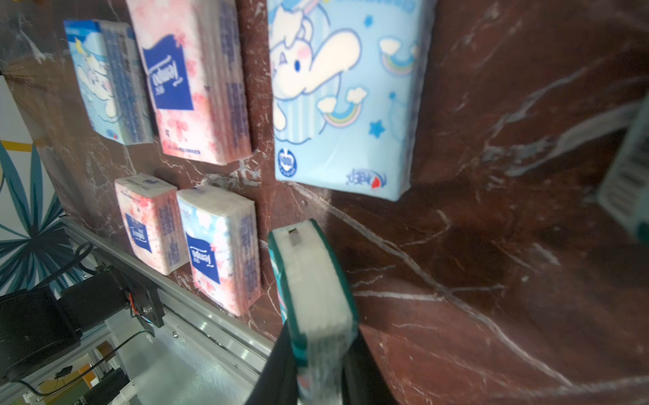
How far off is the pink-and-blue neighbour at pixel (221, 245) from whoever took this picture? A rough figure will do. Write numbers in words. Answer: Fourteen centimetres.
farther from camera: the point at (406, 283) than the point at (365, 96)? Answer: Yep.
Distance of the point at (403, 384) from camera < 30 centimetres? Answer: Yep.
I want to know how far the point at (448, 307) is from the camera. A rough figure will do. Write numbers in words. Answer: Eleven centimetres.
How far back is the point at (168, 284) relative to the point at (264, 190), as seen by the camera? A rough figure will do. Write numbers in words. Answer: Fourteen centimetres.
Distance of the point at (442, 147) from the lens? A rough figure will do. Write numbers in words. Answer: Nine centimetres.
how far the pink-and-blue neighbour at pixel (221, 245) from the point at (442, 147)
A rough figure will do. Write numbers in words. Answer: Thirteen centimetres.
